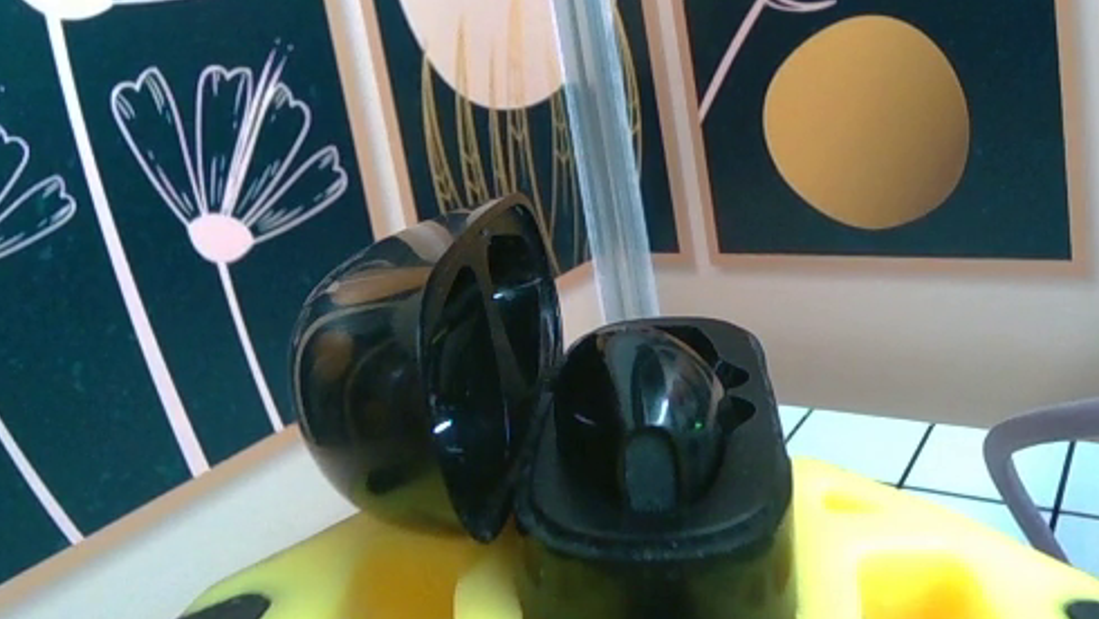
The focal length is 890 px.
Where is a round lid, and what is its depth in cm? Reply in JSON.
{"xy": [427, 339], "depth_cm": 6.6}
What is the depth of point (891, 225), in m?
0.75
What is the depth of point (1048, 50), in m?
0.66
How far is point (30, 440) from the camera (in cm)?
45.7
